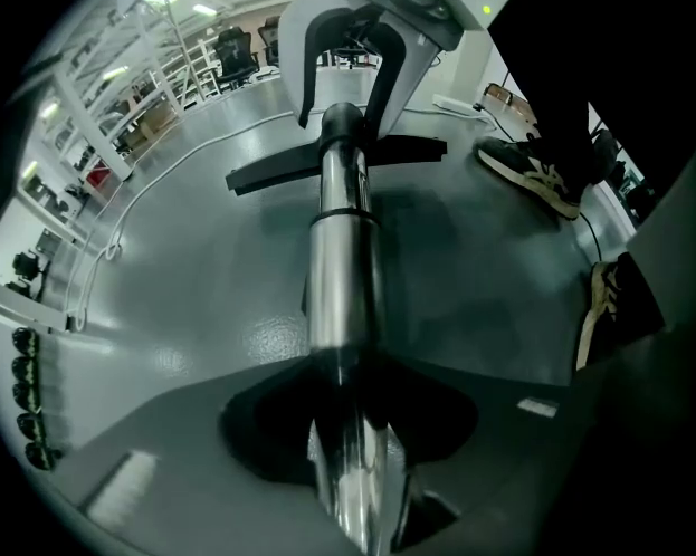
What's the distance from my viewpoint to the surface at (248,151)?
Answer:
0.277 m.
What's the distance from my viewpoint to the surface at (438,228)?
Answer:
0.196 m.
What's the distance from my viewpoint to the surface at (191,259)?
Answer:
0.181 m.
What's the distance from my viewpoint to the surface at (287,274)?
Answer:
0.174 m.
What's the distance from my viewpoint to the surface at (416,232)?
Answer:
0.192 m.
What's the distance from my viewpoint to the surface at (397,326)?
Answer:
0.154 m.
